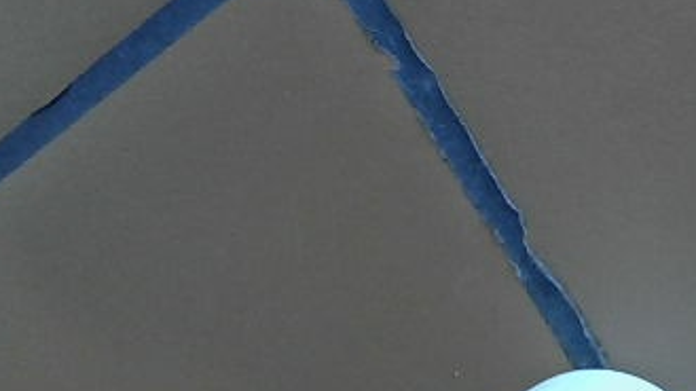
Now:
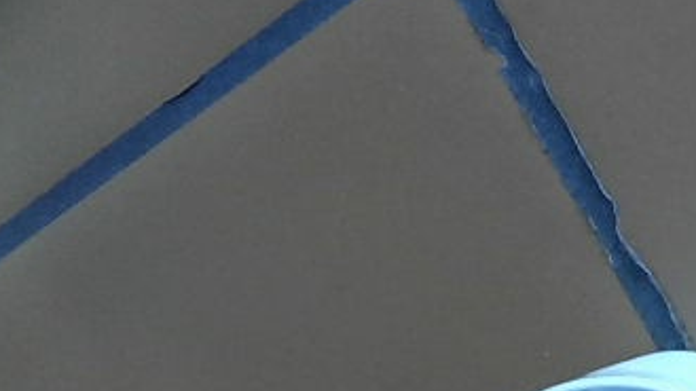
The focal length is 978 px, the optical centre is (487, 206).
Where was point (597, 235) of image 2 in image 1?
[504, 248]
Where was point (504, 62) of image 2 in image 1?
[396, 63]
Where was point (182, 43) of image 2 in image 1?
[47, 48]
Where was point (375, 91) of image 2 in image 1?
[259, 98]
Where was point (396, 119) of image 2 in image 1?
[284, 127]
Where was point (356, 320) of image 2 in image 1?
[255, 342]
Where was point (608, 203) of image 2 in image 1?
[514, 215]
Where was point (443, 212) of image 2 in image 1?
[340, 227]
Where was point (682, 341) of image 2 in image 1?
[597, 357]
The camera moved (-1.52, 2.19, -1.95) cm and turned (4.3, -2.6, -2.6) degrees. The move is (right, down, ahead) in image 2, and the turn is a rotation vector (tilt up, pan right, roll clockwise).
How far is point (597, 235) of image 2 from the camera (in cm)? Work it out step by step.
In image 1: (504, 248)
Lens distortion: small
Corrected for the turn = (504, 248) rotated by (-4.3, 2.6, 2.6) degrees = (545, 324)
Parallax in y = 324 - 235 = 89 px
Pixels from centre = 324 - 206 = 118 px
Depth = (focal length · move down - pixels from centre · move ahead) / parallax = (978 · 2.19 - 118 · (-1.95)) / 89 = (2141.82 - (-230.1)) / 89 = 2371.92 / 89 = 26.7 cm
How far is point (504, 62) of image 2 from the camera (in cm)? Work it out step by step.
In image 1: (396, 63)
Lens distortion: small
Corrected for the turn = (396, 63) rotated by (-4.3, 2.6, 2.6) degrees = (446, 135)
Parallax in y = 135 - 62 = 73 px
Pixels from centre = 135 - 206 = -71 px
Depth = (focal length · move down - pixels from centre · move ahead) / parallax = (978 · 2.19 - (-71) · (-1.95)) / 73 = (2141.82 - 138.45) / 73 = 2003.37 / 73 = 27.4 cm
